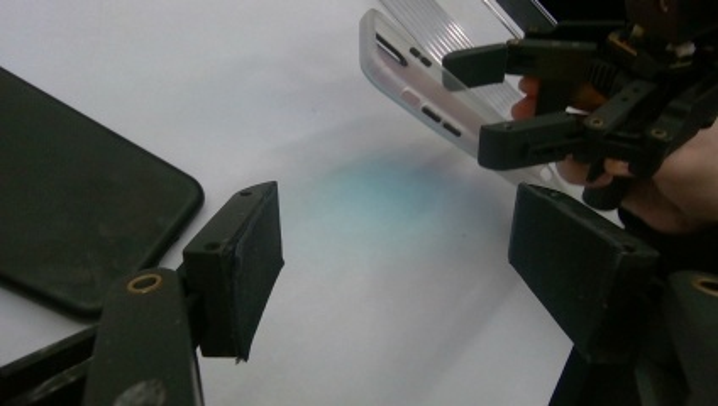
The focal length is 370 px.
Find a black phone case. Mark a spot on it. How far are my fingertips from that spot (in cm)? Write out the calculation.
Where the fingertips would meet: pixel (392, 209), depth ≈ 11.2 cm
Black phone case: pixel (100, 205), depth ≈ 15.8 cm
Ahead = object depth - fingertip depth = 15.8 - 11.2 = 4.6 cm
Right of the fingertips ≈ -12.2 cm
Down from the fingertips ≈ -0.1 cm
Total distance = √(ahead² + right² + down²) = √(4.6² + (-12.2)² + (-0.1)²) = 13.0 cm
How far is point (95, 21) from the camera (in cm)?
20.9
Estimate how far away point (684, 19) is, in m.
0.170
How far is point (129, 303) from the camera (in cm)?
6.2
